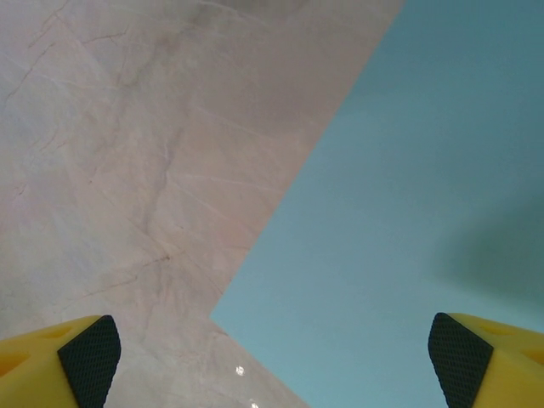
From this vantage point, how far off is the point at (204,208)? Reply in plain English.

Measured from the camera, the point at (204,208) is 142 mm away.

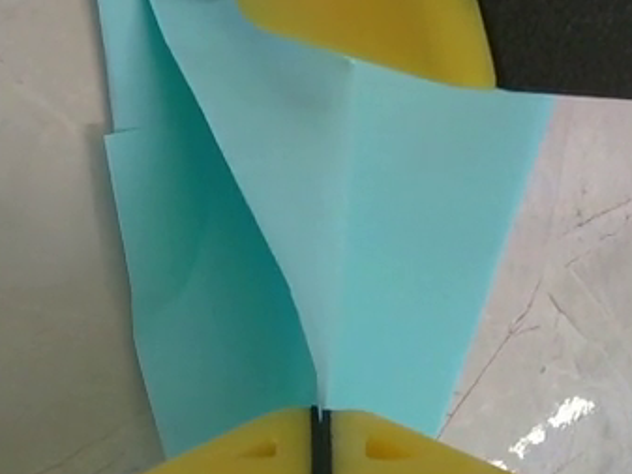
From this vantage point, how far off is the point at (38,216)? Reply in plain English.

Measured from the camera, the point at (38,216) is 92 mm away.

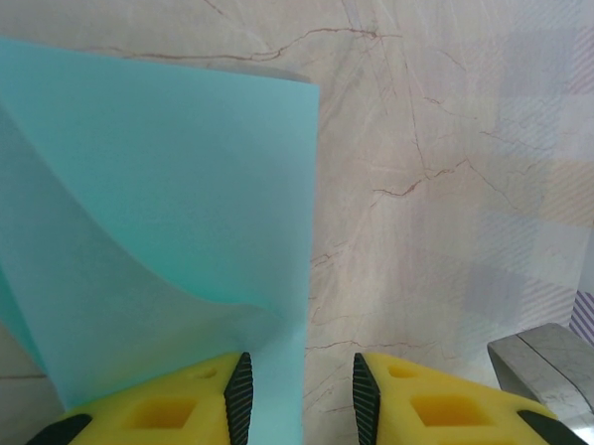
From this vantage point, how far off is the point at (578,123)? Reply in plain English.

Measured from the camera, the point at (578,123) is 306 mm away.

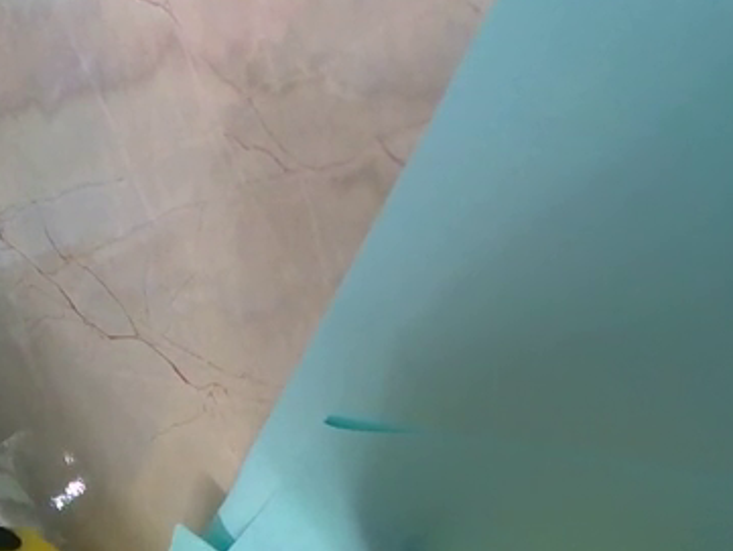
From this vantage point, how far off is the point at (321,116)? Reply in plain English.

Measured from the camera, the point at (321,116) is 75 mm away.

